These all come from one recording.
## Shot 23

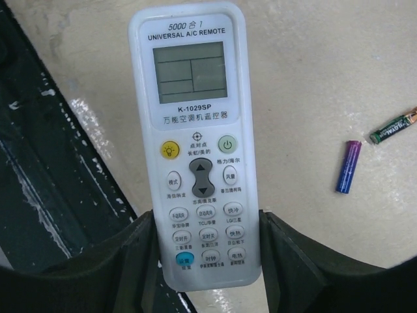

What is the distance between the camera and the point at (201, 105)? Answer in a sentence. The point at (201, 105) appears at a camera distance of 11.8 cm.
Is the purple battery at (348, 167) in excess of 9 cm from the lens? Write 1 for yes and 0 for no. 1
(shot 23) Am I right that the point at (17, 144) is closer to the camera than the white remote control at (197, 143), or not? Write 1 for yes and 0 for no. 0
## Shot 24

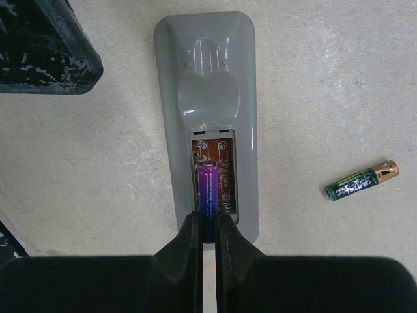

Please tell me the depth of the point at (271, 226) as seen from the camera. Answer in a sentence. From the lens, the point at (271, 226) is about 18.7 cm away.
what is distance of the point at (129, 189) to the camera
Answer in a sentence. The z-distance from the camera to the point at (129, 189) is 17.8 cm.
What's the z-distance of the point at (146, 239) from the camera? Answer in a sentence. From the lens, the point at (146, 239) is about 19.0 cm away.
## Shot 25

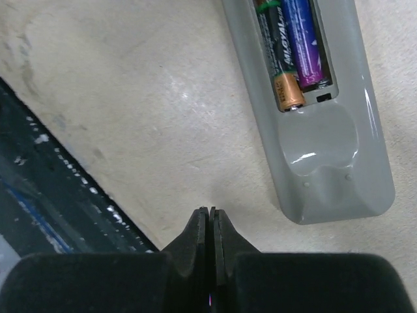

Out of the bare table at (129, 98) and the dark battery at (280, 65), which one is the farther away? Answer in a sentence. Seen from the camera, of the bare table at (129, 98) and the dark battery at (280, 65) the further one is the bare table.
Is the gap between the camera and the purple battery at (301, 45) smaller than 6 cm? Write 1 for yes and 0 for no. 0
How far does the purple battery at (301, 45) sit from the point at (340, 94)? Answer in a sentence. The vector from the point at (340, 94) to the purple battery at (301, 45) has a length of 2.4 cm.
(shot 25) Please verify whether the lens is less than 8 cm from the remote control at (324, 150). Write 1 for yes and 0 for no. 0
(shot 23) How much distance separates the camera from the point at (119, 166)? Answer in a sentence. Measured from the camera, the point at (119, 166) is 24.3 cm away.
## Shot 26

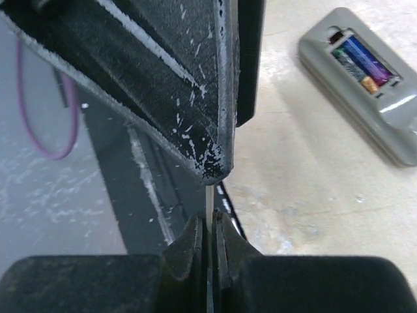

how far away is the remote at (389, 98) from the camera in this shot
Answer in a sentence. Looking through the camera, the remote at (389, 98) is about 19.7 cm away.
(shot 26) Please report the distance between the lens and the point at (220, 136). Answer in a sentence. The point at (220, 136) has a depth from the camera of 9.0 cm.
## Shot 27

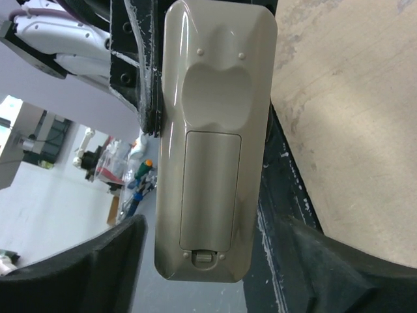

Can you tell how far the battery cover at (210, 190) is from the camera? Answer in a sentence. The range from the camera to the battery cover at (210, 190) is 12.7 cm.
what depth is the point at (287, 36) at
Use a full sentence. The distance between the camera and the point at (287, 36) comes out to 44.0 cm.
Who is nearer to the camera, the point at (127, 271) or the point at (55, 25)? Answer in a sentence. Of the two, the point at (127, 271) and the point at (55, 25), the one nearest the camera is the point at (127, 271).
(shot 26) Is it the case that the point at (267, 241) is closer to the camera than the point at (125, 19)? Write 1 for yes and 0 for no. 0
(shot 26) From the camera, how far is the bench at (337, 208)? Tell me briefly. The depth of the bench at (337, 208) is 22.2 cm.
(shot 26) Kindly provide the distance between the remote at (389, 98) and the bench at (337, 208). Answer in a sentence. The distance separating the remote at (389, 98) and the bench at (337, 208) is roughly 9.1 cm.
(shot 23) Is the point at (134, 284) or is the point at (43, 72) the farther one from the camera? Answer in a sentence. Comparing how far the point at (134, 284) and the point at (43, 72) are from the camera, the farther is the point at (43, 72).
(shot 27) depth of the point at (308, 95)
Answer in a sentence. The distance from the camera to the point at (308, 95) is 35.2 cm.
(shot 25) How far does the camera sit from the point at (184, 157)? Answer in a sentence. Seen from the camera, the point at (184, 157) lies at a depth of 16.5 cm.
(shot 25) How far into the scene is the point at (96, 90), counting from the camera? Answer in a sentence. The z-distance from the camera to the point at (96, 90) is 17.6 cm.
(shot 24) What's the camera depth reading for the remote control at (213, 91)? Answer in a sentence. The image puts the remote control at (213, 91) at a depth of 13.5 cm.
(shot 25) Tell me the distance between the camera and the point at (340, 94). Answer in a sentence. Measured from the camera, the point at (340, 94) is 10.8 cm away.
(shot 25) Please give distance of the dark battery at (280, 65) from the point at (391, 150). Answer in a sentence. Measured in 3D, the distance from the dark battery at (280, 65) to the point at (391, 150) is 6.4 cm.
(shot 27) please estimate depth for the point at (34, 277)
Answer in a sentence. The point at (34, 277) appears at a camera distance of 5.2 cm.
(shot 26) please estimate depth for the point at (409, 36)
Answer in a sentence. The distance from the camera to the point at (409, 36) is 21.6 cm.
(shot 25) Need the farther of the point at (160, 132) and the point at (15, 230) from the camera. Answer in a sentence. Comparing the point at (160, 132) with the point at (15, 230), the object at greater depth is the point at (15, 230).
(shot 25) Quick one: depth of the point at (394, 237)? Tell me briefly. The point at (394, 237) sits 13.3 cm from the camera.
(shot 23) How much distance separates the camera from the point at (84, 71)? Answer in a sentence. Measured from the camera, the point at (84, 71) is 24.3 cm away.
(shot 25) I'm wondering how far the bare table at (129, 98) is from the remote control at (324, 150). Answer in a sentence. The 3D distance between the remote control at (324, 150) and the bare table at (129, 98) comes to 11.3 cm.
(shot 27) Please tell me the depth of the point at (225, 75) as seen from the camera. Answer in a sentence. The estimated depth of the point at (225, 75) from the camera is 11.8 cm.
